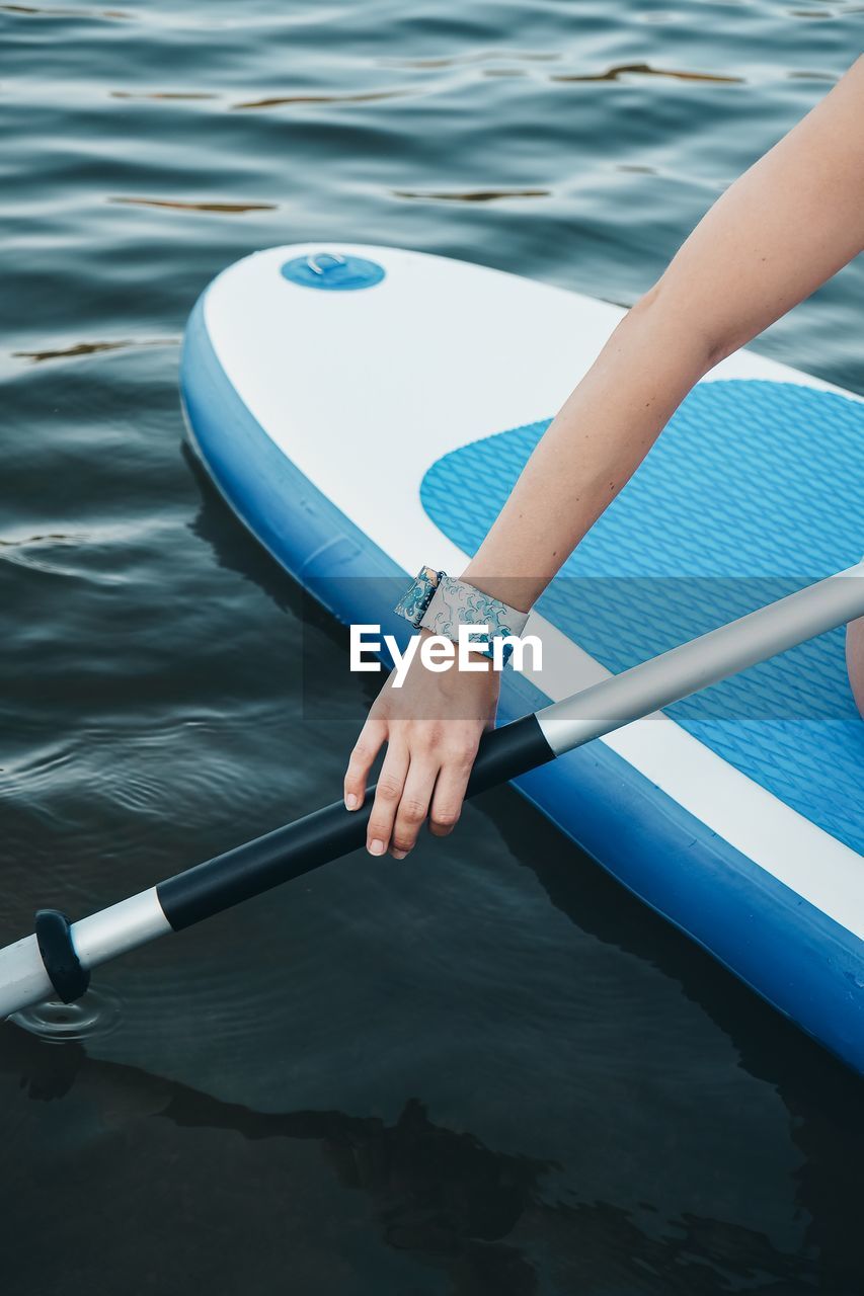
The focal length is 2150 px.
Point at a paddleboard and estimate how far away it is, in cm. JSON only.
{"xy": [680, 555], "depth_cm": 180.1}
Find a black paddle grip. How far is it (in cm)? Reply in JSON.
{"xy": [328, 836], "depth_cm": 130.6}
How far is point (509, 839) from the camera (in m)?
1.706
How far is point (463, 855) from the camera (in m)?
1.689
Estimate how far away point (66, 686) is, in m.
1.846
